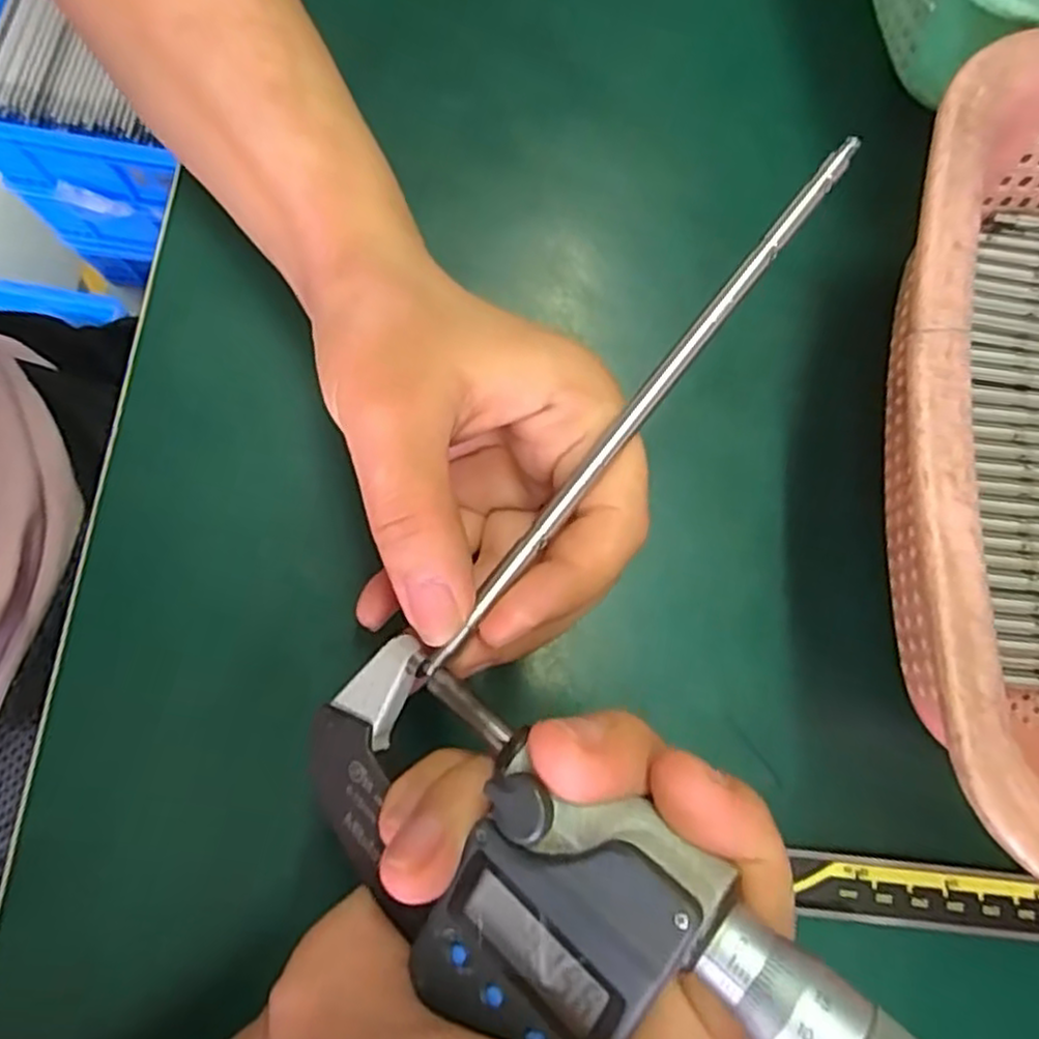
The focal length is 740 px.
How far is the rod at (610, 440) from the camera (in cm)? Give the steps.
Opposite edges: (859, 137), (423, 678)
Real span: about 16.4 cm
Span in pixels = sqrt((859 - 423)^2 + (678 - 137)^2) = 695 px
Depth = focal length * real span / span in pixels = 740 * 16.4 / 695 = 17.5 cm
